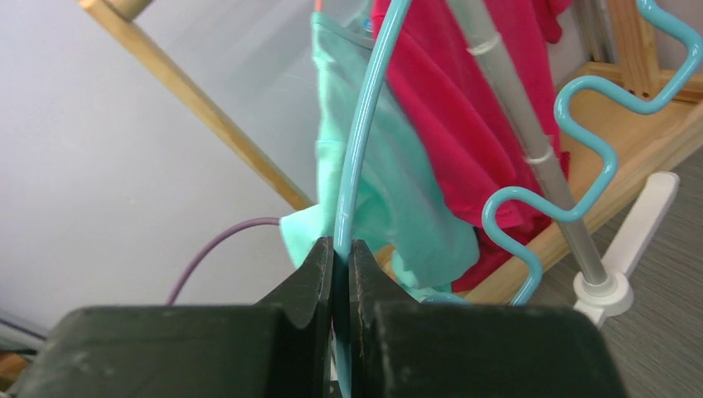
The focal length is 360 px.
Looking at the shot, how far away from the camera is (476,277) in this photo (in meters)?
0.51

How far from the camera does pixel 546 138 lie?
0.31m

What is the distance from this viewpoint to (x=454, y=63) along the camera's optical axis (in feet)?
1.20

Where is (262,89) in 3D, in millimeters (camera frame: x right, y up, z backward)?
(-121, 163, -513)

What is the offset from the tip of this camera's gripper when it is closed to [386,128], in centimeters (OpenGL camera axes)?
(3.5, 7.8, -13.8)

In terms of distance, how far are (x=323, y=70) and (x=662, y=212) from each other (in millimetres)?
480

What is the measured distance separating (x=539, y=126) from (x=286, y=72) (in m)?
0.35

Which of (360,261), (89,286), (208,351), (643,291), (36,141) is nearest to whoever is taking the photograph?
(208,351)

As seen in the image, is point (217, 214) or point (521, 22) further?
point (217, 214)

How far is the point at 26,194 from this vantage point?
1.572 ft

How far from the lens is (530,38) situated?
48.0 centimetres

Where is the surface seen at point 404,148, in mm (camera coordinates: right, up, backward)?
(49, 47, -307)

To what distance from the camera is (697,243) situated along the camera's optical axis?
420 mm

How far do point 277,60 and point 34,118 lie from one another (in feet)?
1.03

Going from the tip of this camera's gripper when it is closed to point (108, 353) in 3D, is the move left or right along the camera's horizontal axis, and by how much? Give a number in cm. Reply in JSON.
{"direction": "left", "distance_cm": 1.8}

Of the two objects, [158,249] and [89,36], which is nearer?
[89,36]

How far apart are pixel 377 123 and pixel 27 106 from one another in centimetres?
45.1

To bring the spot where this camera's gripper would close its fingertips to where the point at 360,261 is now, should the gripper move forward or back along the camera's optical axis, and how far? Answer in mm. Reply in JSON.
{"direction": "back", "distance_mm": 39}

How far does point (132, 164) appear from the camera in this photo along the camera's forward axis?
50.5 centimetres

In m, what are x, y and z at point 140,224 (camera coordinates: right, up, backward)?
(-0.316, -0.032, -0.544)

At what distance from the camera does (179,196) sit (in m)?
0.54

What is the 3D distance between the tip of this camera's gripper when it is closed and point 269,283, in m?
0.55

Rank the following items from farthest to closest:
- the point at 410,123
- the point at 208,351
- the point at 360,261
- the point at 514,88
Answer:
the point at 410,123 → the point at 514,88 → the point at 360,261 → the point at 208,351

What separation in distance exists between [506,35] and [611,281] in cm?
32.2

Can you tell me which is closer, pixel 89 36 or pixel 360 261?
pixel 360 261

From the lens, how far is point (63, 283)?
1.789 ft

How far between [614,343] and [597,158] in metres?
0.29
